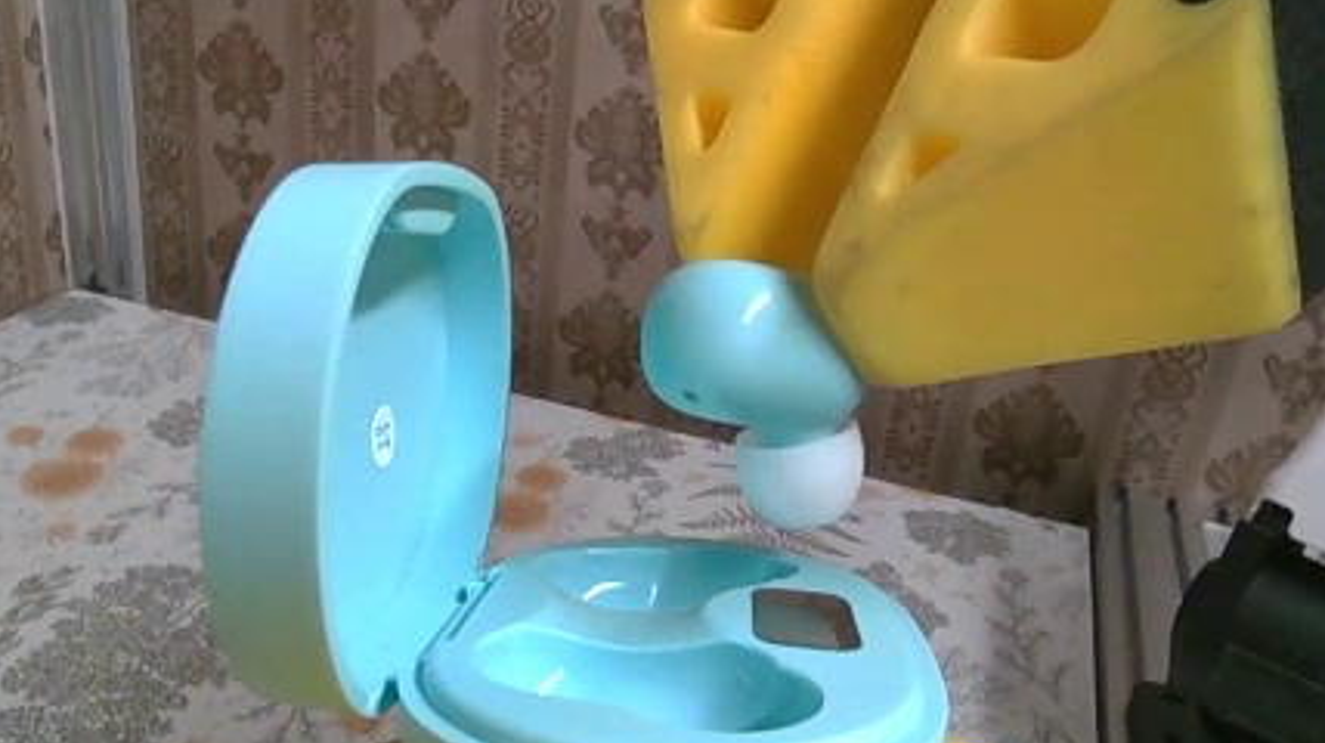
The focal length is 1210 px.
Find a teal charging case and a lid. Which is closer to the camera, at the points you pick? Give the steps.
Teal charging case: at (676, 741), depth: about 7.3 cm
Lid: at (360, 484), depth: about 10.0 cm
Comparison: 7.3 < 10.0
Answer: teal charging case
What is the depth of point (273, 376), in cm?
7.0
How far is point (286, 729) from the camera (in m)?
0.487
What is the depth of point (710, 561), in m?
0.106
